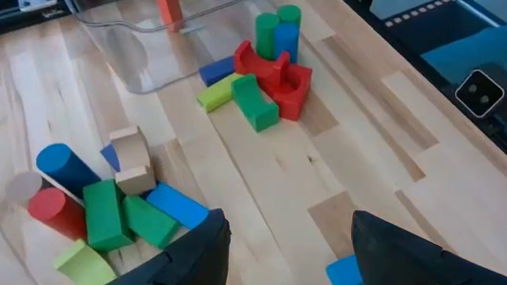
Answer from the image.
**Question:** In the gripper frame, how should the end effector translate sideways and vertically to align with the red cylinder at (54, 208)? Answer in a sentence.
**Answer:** To line the gripper up with the red cylinder at (54, 208) in its own frame, it should move 18.3 cm to the left and 5.9 cm down.

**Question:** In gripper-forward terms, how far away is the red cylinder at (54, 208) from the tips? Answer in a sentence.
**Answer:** For the fingertips to be even with the red cylinder at (54, 208), the arm must advance 13.1 cm.

